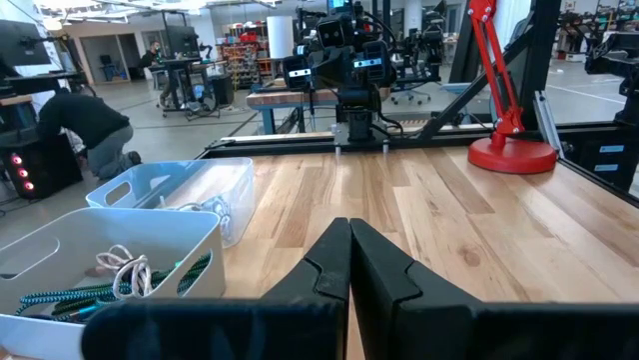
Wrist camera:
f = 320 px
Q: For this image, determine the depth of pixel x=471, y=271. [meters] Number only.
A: 0.347
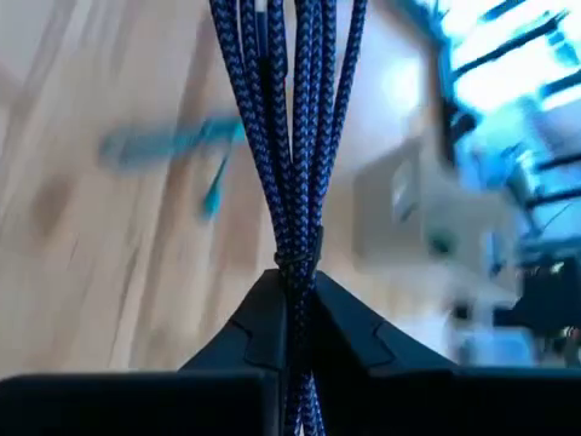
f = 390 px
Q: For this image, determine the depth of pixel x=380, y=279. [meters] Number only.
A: 0.416
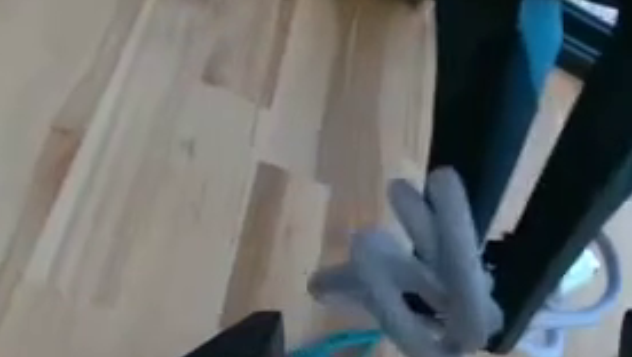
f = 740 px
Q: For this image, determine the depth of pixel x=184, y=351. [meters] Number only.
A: 0.342
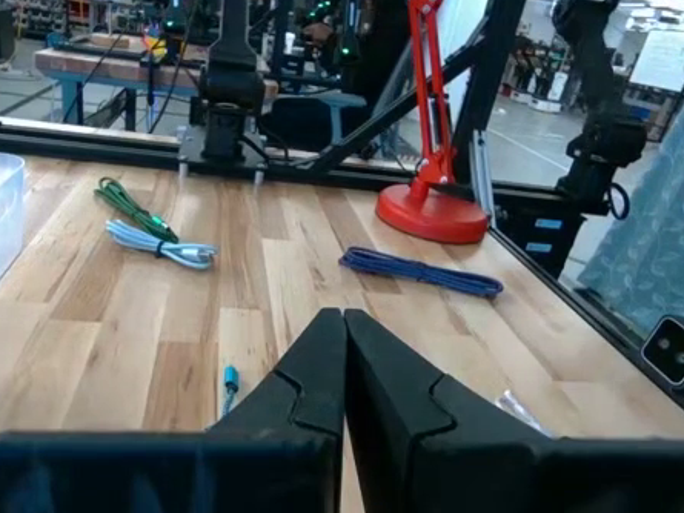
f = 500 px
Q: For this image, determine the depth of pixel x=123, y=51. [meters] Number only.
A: 1.674
